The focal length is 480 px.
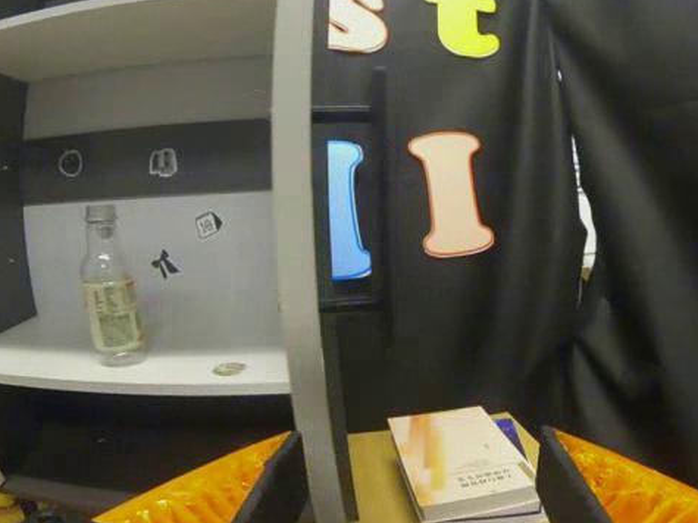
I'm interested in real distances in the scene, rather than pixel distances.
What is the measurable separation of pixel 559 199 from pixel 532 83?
34.4cm

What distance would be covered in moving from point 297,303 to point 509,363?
1.02 m

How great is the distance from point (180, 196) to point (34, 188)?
0.26 meters

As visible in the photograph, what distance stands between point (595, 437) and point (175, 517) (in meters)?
1.17

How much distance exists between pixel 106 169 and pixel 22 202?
163 millimetres

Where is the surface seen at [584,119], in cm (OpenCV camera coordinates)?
(54.2, -37.8, 94.5)

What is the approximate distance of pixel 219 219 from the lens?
68.5cm

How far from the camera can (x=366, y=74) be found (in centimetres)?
95.1

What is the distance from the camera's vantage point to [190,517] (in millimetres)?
94

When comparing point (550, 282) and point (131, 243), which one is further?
point (550, 282)

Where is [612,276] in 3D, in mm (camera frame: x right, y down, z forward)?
(604, 46, 956)

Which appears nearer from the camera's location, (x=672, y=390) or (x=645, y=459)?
(x=672, y=390)

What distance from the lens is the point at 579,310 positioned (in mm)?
1068

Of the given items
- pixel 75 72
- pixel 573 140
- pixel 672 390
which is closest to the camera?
pixel 75 72

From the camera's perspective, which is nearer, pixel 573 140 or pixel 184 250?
pixel 184 250

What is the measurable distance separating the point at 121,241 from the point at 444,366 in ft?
2.47

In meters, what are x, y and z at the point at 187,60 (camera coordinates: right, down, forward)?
(-0.249, -0.326, 0.604)

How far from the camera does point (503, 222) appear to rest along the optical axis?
41.07 inches

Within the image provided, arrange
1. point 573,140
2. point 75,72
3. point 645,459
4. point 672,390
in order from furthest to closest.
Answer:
1. point 573,140
2. point 645,459
3. point 672,390
4. point 75,72

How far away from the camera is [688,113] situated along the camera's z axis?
24.60 inches

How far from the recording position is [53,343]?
52.8cm

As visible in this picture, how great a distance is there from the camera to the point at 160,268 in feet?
2.23

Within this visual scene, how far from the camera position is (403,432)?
0.74 m
